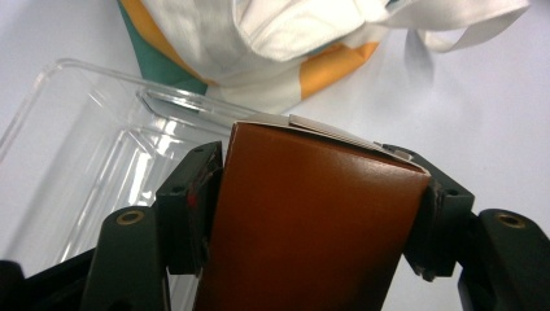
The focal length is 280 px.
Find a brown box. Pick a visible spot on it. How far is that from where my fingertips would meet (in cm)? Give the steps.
Where the fingertips would meet: at (300, 172), depth: about 11.2 cm
Brown box: at (322, 193), depth: about 7.6 cm
Ahead = object depth - fingertip depth = 7.6 - 11.2 = -3.6 cm
Right of the fingertips: about 0.2 cm
Down from the fingertips: about 0.4 cm
Straight-line distance = sqrt(ahead^2 + right^2 + down^2) = sqrt((-3.6)^2 + 0.2^2 + 0.4^2) = 3.6 cm
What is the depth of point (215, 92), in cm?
19.2
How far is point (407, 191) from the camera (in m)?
0.076
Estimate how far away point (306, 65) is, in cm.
20.4
